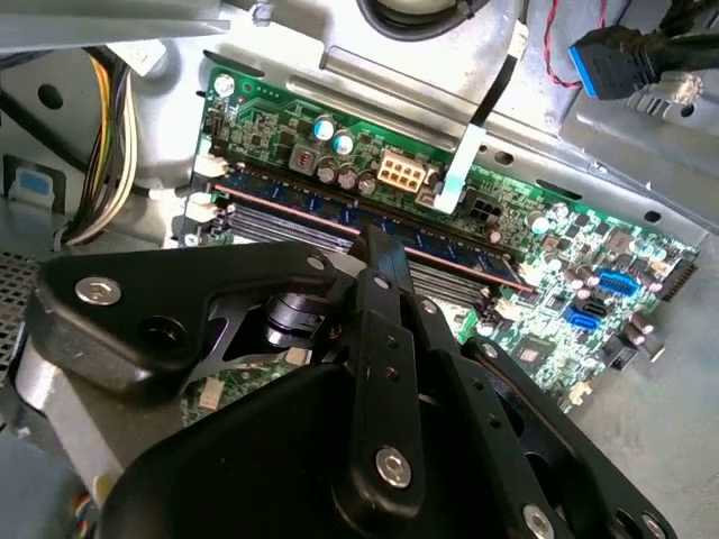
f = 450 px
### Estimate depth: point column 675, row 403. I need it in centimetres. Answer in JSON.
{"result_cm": 21.4}

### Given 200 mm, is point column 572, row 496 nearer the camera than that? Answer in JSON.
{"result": true}

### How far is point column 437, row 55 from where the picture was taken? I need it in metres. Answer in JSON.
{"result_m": 0.189}

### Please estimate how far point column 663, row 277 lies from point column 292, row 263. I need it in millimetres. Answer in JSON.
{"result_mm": 210}

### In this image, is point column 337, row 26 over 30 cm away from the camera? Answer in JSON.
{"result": false}

